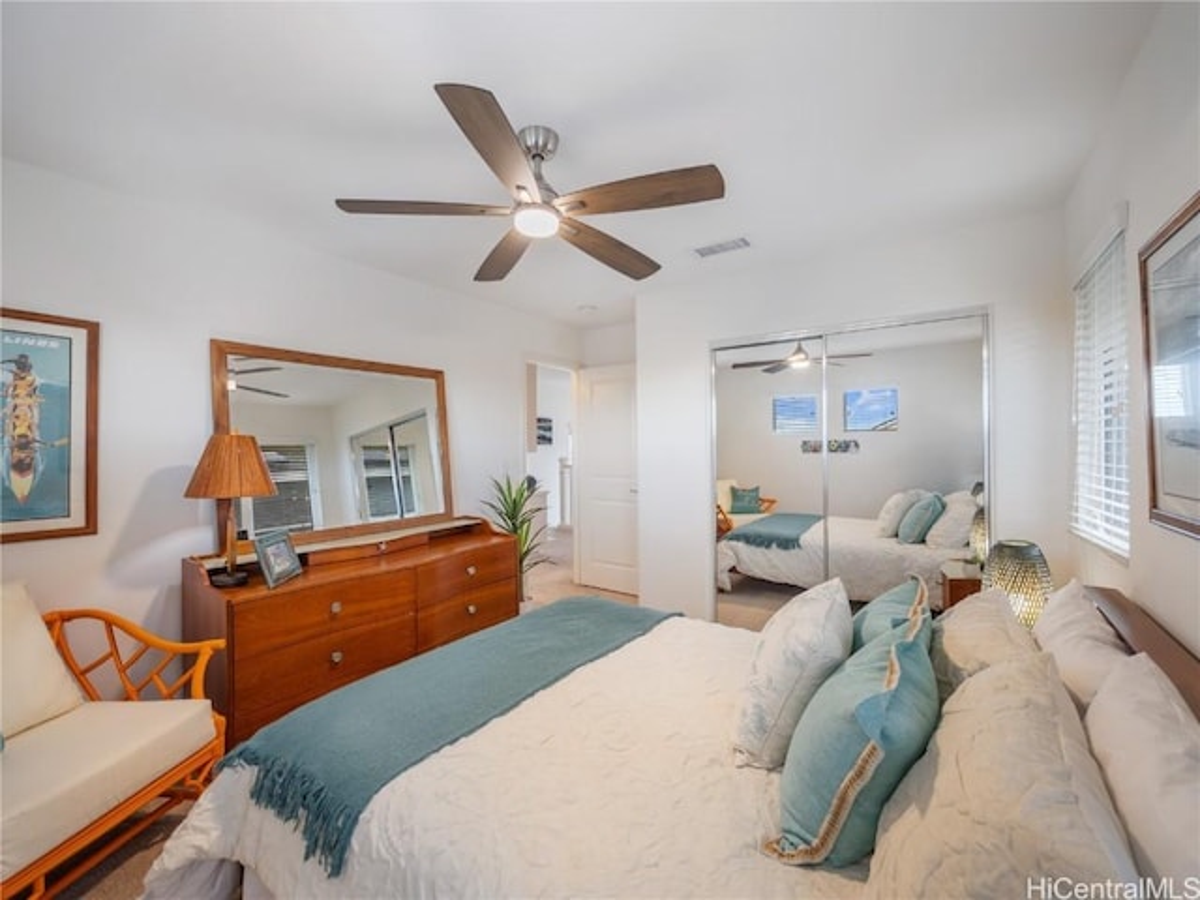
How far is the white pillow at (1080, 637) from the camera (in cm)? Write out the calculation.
Opposite edges: (1049, 597), (1104, 680)
Real size ≈ 24.6 cm
Apparent size = sqrt((1104 - 1049)^2 + (680 - 597)^2) = 100 px
Focal length ≈ 520 px
Depth = focal length * real size / apparent size = 520 * 24.6 / 100 = 127.9 cm
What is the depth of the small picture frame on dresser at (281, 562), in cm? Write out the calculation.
Opposite edges: (266, 532), (286, 582)
Real size ≈ 24.7 cm
Apparent size = sqrt((286 - 266)^2 + (582 - 532)^2) = 54 px
Depth = focal length * real size / apparent size = 520 * 24.7 / 54 = 237.9 cm
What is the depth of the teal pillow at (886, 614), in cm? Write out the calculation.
Opposite edges: (853, 626), (928, 595)
Real size ≈ 22.8 cm
Apparent size = sqrt((928 - 853)^2 + (626 - 595)^2) = 81 px
Depth = focal length * real size / apparent size = 520 * 22.8 / 81 = 146.4 cm
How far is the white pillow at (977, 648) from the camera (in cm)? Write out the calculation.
Opposite edges: (939, 691), (1035, 639)
Real size ≈ 26.4 cm
Apparent size = sqrt((1035 - 939)^2 + (691 - 639)^2) = 109 px
Depth = focal length * real size / apparent size = 520 * 26.4 / 109 = 125.9 cm
